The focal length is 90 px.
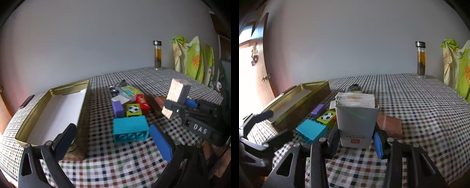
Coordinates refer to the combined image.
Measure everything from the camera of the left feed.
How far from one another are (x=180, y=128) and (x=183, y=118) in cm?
10.1

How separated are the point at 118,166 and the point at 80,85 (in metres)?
0.31

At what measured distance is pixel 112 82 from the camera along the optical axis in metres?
0.42

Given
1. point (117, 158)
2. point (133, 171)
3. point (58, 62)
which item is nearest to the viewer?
point (133, 171)

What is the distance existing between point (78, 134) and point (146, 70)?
0.57m

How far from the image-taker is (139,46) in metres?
0.53

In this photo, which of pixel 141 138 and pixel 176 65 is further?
pixel 176 65

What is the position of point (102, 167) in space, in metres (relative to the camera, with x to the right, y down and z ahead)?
(-0.018, 0.113, 0.112)

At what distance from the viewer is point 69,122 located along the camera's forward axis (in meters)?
0.21

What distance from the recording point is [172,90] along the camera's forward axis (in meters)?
0.13

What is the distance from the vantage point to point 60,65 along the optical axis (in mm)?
468

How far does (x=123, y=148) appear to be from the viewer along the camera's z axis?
0.461ft

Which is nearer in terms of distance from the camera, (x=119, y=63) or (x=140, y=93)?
(x=140, y=93)

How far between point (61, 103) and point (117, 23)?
566 millimetres

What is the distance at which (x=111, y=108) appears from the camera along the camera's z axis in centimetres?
24.9

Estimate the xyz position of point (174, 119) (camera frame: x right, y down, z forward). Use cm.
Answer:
(15.2, 5.1, 17.5)

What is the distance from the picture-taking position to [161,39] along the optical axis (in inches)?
20.79
